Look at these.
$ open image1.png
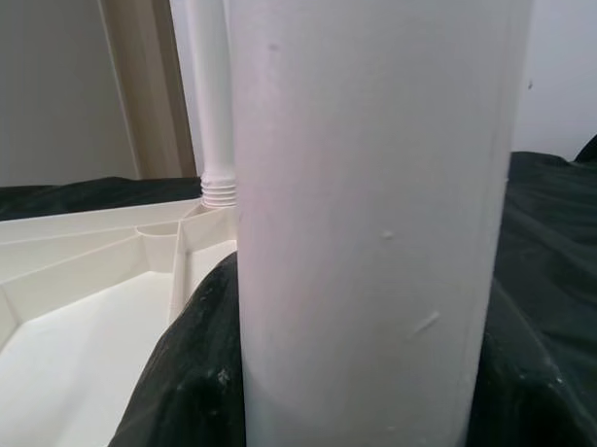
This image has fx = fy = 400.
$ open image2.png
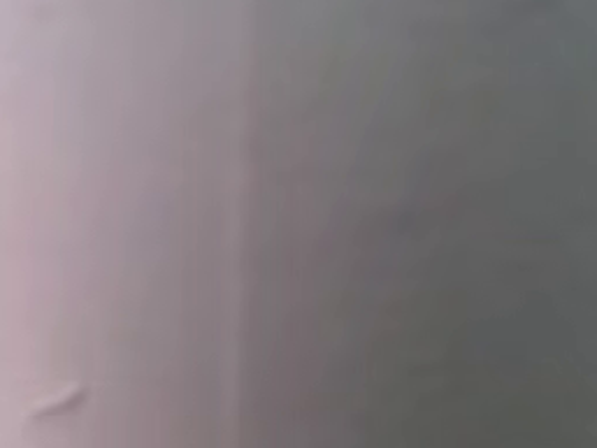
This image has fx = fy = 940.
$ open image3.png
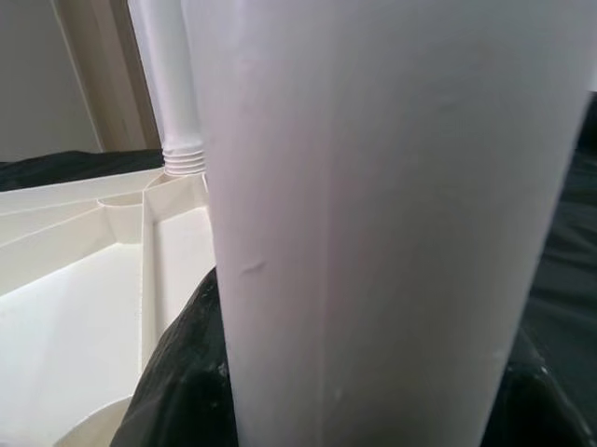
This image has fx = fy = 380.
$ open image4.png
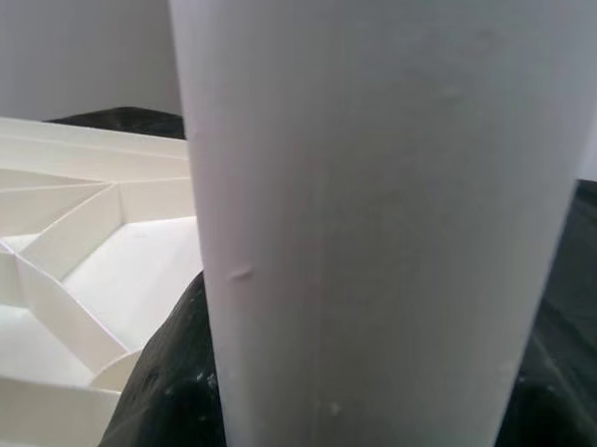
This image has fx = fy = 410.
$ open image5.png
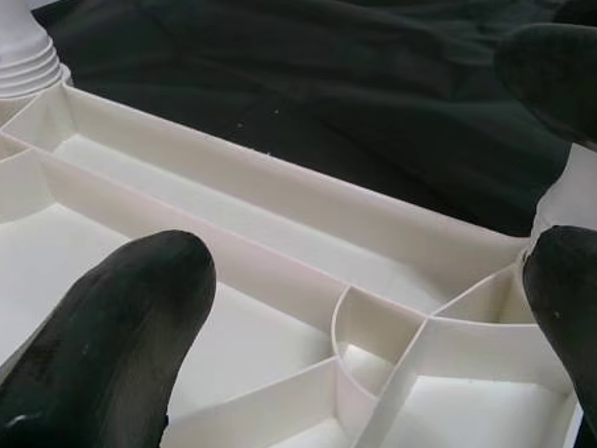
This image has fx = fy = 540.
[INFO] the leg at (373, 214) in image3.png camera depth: 5.1 cm
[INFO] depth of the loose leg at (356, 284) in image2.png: 5.0 cm
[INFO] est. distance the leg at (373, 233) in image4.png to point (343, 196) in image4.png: 0.6 cm
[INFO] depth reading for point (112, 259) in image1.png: 27.0 cm
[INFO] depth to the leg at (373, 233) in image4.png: 5.1 cm
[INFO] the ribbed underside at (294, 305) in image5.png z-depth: 20.0 cm
